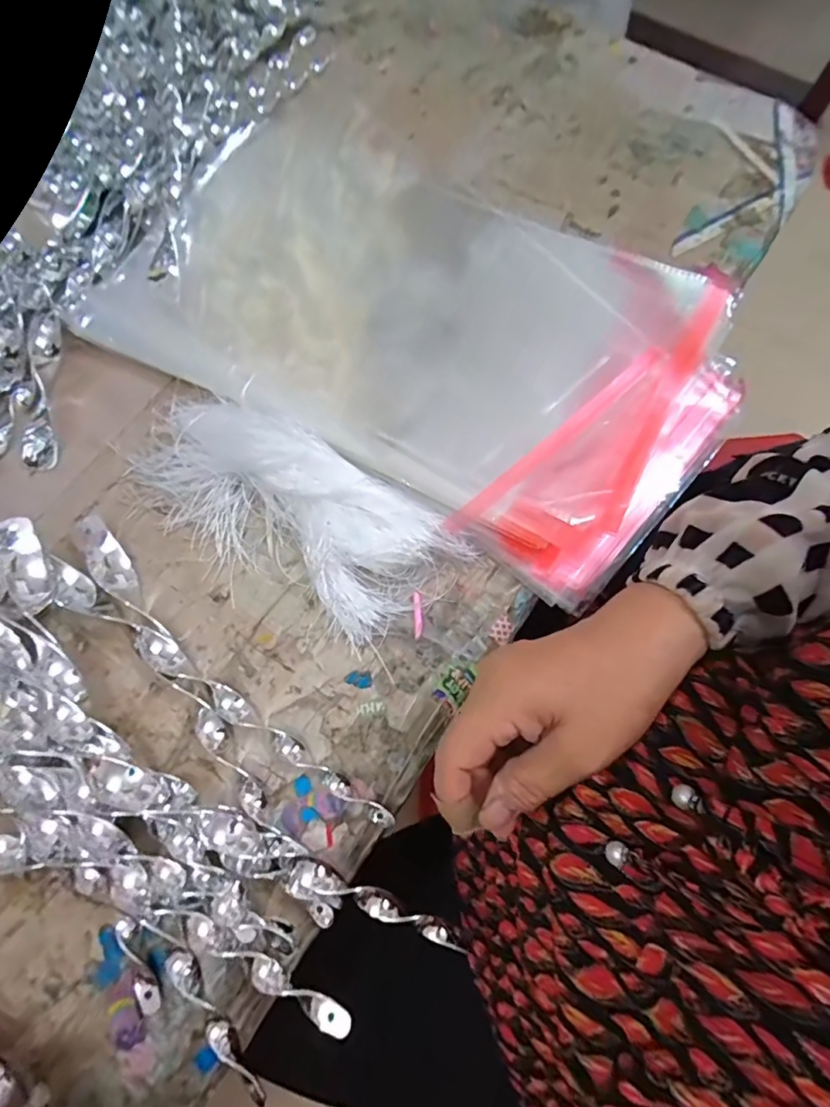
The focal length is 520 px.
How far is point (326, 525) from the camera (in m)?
0.34
